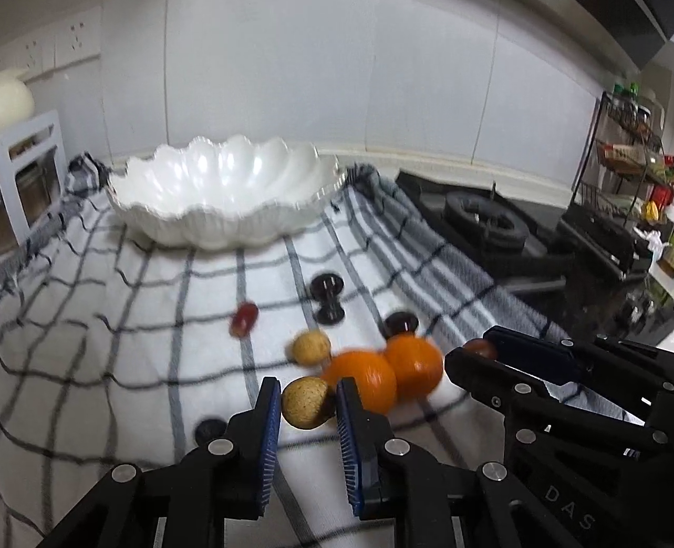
<question>Which of the two, the point at column 522, row 195 or the point at column 138, row 452, is further from the camera?</question>
<answer>The point at column 522, row 195 is more distant.</answer>
<question>Say the depth of the point at column 563, row 144. [m]</question>
<answer>Close to 0.671 metres.</answer>
<question>What's the camera's distance to the point at column 278, row 288? [m]</question>
<answer>Somewhere near 0.291 metres.</answer>
<question>What's the depth of the point at column 185, row 393 in this frame? [m]</question>
<answer>I'd say 0.191 metres.</answer>
<question>For the point at column 101, row 64 and the point at column 138, row 397, which is farther from the camera?</question>
<answer>The farther one is the point at column 101, row 64.</answer>
